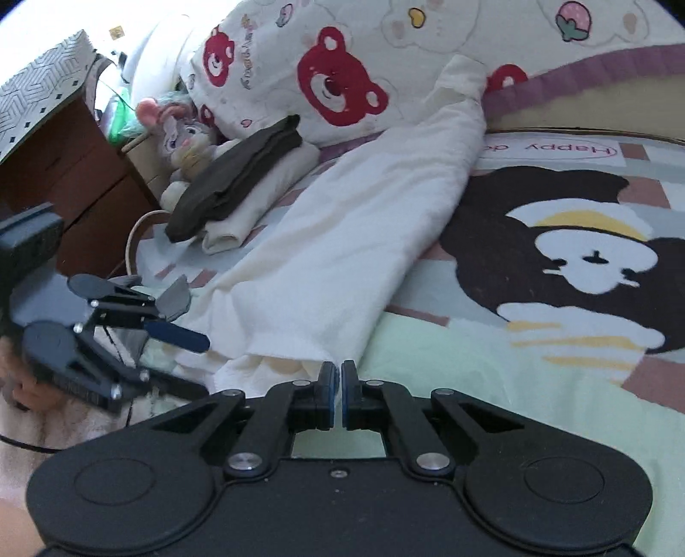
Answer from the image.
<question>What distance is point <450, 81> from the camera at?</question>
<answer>42.8 cm.</answer>
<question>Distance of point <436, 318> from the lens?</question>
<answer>24.0 cm.</answer>
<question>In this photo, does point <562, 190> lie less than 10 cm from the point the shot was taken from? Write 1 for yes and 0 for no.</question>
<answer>0</answer>
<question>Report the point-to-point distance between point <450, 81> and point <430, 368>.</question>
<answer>49.4 cm.</answer>
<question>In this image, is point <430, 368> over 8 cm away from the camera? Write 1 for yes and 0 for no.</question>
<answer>1</answer>
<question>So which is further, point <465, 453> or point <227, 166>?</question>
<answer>Point <227, 166>.</answer>
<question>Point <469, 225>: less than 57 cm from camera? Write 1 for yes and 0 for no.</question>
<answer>1</answer>
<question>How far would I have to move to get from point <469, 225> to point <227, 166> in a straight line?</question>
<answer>52.8 cm.</answer>
